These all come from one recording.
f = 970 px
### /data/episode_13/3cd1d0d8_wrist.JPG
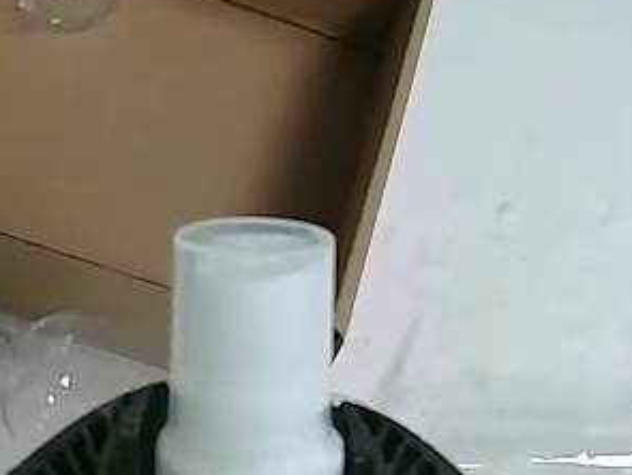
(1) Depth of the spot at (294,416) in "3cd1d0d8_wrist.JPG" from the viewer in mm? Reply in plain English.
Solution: Around 117 millimetres.
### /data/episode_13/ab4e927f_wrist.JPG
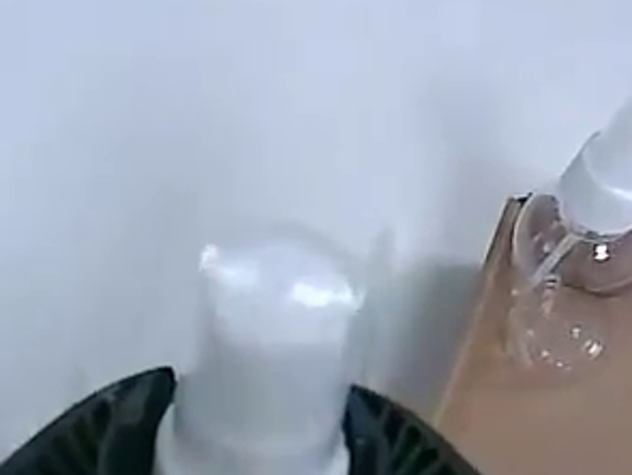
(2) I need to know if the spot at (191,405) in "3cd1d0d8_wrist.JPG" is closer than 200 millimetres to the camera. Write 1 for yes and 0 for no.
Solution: 1
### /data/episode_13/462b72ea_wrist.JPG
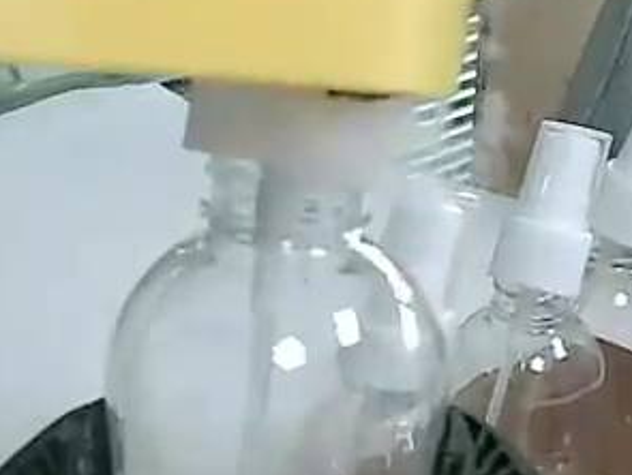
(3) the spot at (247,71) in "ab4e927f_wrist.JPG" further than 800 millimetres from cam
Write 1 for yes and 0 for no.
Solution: 0
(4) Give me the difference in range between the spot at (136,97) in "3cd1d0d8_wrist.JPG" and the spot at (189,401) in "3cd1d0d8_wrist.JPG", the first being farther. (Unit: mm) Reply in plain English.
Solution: It's 216 millimetres deeper.
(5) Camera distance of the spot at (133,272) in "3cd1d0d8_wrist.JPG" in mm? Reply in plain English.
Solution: Close to 301 millimetres.
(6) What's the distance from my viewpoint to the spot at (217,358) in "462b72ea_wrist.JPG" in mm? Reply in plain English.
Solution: Somewhere near 113 millimetres.
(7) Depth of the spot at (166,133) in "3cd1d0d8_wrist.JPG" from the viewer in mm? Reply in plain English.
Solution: That's 330 millimetres.
